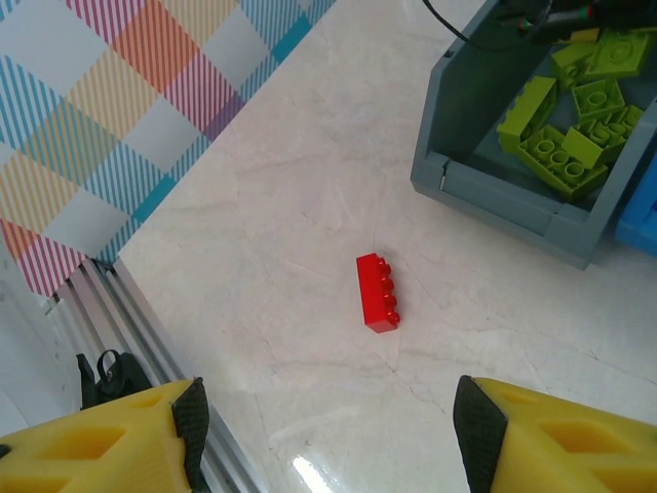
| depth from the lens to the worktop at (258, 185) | 51.4 centimeters. |
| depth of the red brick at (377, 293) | 34.6 centimeters. |
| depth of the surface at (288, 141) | 52.2 centimeters. |
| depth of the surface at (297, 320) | 40.5 centimeters. |
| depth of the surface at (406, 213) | 40.0 centimeters. |
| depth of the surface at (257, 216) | 49.1 centimeters. |
